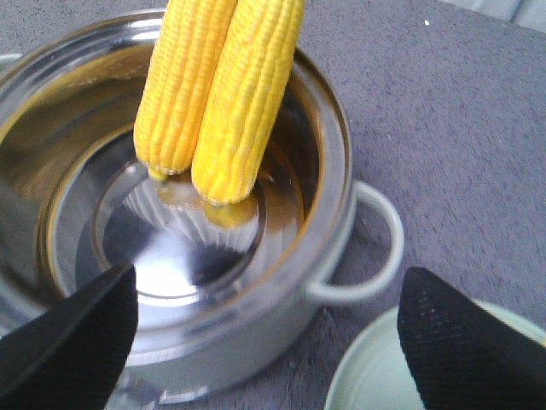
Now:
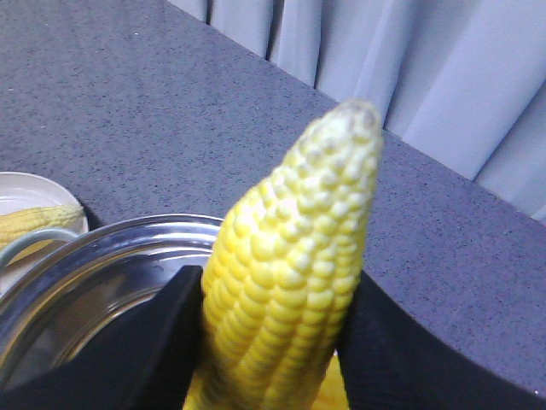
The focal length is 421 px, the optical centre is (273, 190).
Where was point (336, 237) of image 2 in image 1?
moved
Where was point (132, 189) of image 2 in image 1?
hidden
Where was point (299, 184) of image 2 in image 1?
out of view
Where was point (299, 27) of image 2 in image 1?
out of view
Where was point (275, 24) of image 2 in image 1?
out of view
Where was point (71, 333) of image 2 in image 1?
[50, 157]
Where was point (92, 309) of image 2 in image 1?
[65, 133]
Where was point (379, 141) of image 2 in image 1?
out of view
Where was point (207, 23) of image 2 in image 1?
out of view
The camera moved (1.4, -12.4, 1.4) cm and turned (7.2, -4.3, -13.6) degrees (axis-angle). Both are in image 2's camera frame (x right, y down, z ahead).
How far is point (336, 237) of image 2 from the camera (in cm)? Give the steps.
In image 1: it moved, so can't triangulate
Depth by eye ≈ 9.4 cm
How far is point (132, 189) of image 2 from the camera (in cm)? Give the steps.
In image 1: hidden, so can't triangulate
Depth by eye ≈ 49.2 cm
